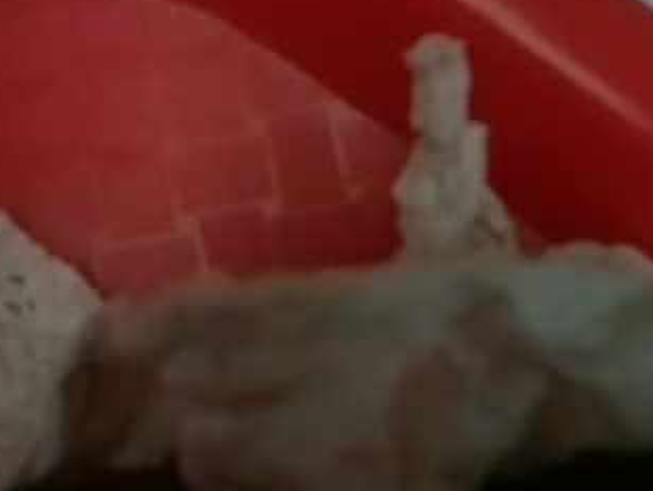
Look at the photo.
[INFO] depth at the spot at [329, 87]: 6.8cm
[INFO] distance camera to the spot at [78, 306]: 6.3cm
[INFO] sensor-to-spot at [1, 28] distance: 6.8cm
